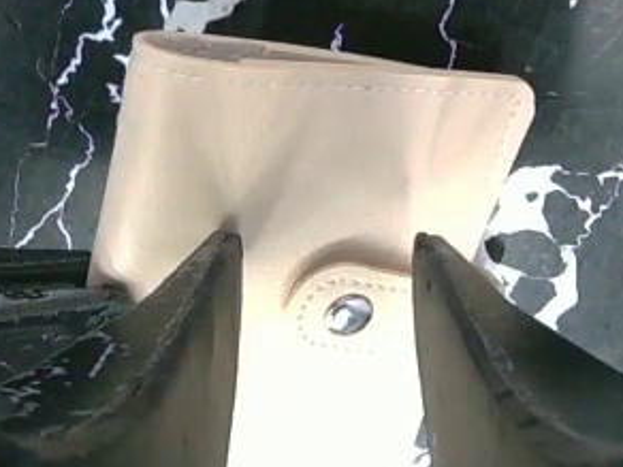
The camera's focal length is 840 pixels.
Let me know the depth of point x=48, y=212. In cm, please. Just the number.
20.0

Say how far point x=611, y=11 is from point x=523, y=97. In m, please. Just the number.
0.024

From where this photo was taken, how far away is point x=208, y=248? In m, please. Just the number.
0.137

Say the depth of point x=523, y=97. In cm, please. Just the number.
15.5

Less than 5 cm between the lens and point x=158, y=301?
no

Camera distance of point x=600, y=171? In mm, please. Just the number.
170

